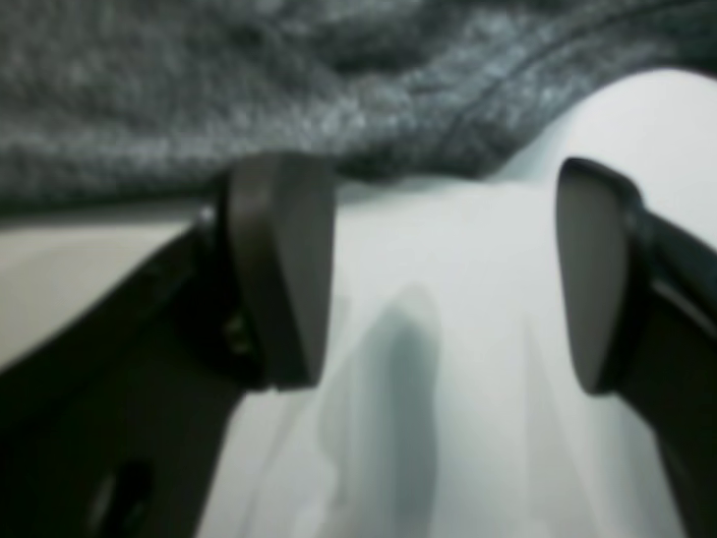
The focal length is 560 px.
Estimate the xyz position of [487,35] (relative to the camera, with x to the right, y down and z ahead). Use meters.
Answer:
(0.037, -0.066, 0.151)

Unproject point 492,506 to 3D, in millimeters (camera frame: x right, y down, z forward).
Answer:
(35, 61, 144)

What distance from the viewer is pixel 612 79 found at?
15.3cm

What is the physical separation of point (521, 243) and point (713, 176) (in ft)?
0.21

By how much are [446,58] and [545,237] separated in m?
0.06

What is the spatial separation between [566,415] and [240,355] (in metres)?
0.10

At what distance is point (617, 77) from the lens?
153 mm

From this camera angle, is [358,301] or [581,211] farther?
[358,301]

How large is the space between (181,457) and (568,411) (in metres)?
0.10

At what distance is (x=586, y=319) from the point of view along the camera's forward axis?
0.09 meters

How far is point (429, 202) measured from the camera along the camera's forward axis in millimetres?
150

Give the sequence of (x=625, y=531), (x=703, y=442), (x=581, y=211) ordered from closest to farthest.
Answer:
(x=703, y=442)
(x=581, y=211)
(x=625, y=531)

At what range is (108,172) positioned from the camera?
0.15 m

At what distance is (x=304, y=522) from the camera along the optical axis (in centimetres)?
14.3

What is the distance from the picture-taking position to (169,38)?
0.15 metres

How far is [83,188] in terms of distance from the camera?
0.487 ft

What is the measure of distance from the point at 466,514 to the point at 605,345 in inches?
3.13

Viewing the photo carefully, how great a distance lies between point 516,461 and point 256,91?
119 mm

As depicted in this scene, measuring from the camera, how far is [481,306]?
14.8 cm

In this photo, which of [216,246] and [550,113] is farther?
[550,113]

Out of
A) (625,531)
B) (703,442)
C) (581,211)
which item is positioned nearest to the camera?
(703,442)

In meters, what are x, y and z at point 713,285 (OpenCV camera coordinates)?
(0.047, 0.002, 0.068)

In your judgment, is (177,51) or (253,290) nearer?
(253,290)
